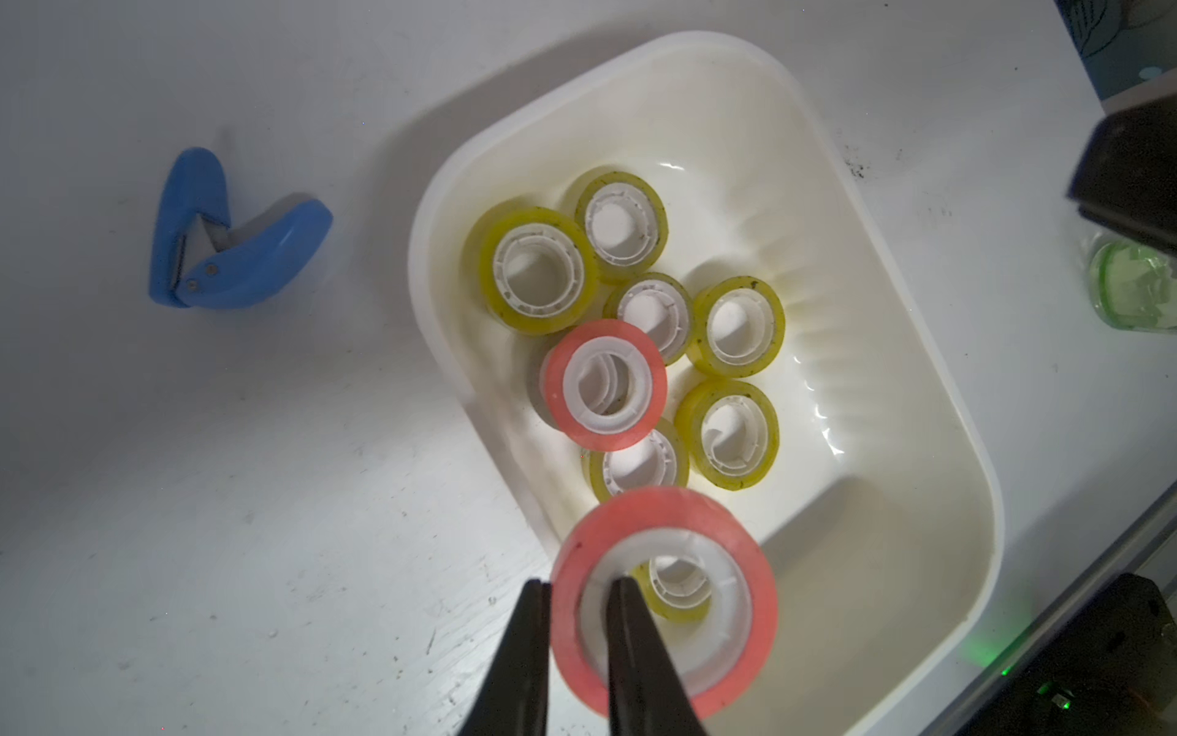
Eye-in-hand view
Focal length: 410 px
Question: 1 inch of clearance, enough for the yellow roll @ column 737, row 354? (yes/no)
Answer: no

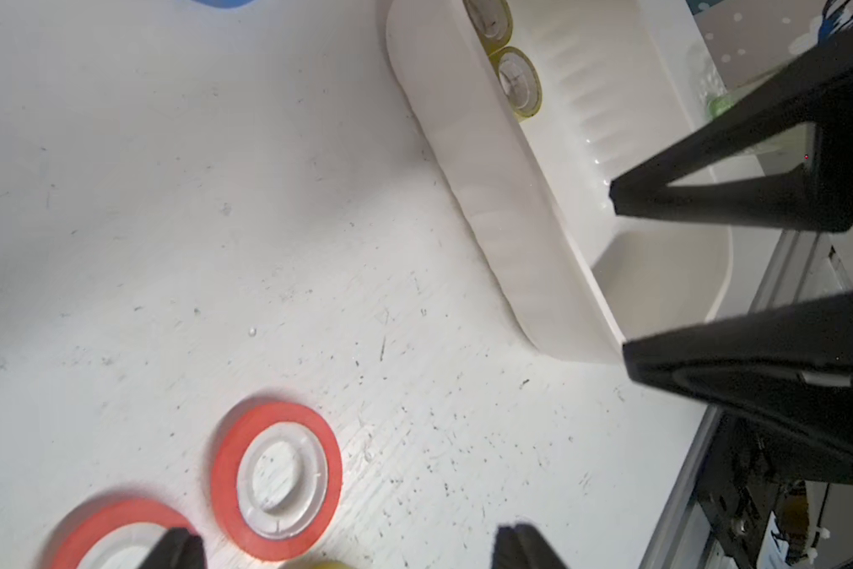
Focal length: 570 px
Question: 1.1 inches of clearance, enough for the red roll @ column 281, row 529? (yes/no)
Answer: no

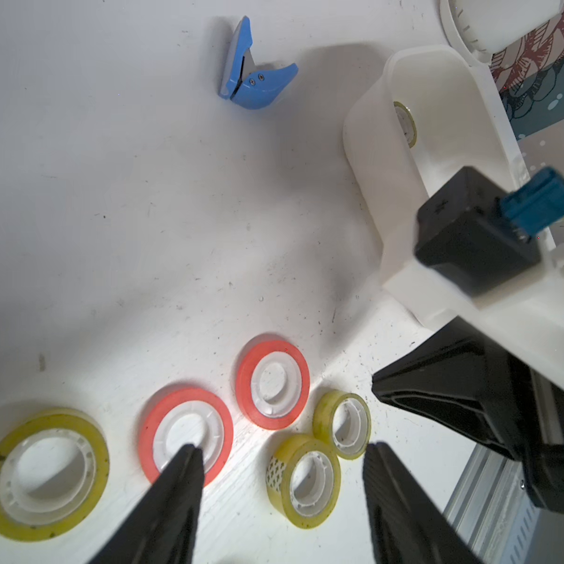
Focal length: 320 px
Question: 1 inch of clearance, enough for the yellowish roll @ column 302, row 471? (yes/no)
Answer: no

